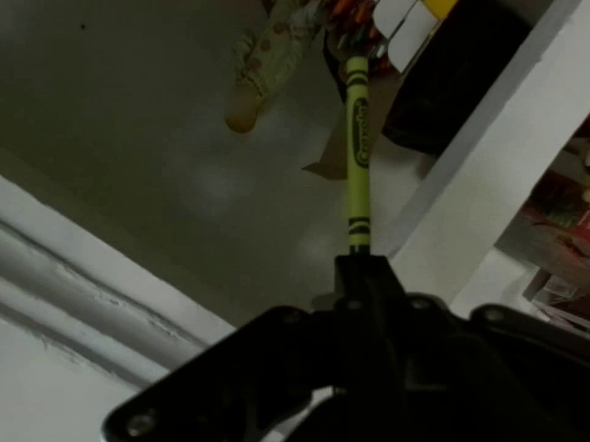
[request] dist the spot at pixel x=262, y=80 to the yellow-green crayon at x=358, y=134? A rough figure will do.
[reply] Straight line: 250 millimeters.
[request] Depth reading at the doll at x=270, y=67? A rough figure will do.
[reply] 399 millimeters or so.
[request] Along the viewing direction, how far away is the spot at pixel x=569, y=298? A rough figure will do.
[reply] It's 706 millimeters away.
